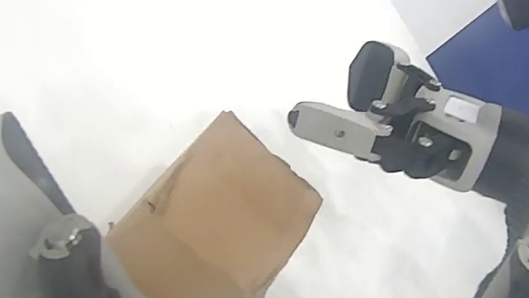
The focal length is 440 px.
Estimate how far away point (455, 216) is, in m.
0.505
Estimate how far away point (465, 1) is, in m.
3.171
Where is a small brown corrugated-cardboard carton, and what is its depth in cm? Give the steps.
Pixel: (209, 237)
Opposite edges: (161, 176), (270, 281)
Size in the image = √((270 - 161)² + (281 - 176)²) = 151 px
Real size ≈ 7.5 cm
Depth = focal length × real size / size in the image = 440 × 7.5 / 151 = 21.9 cm
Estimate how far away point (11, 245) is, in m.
0.082
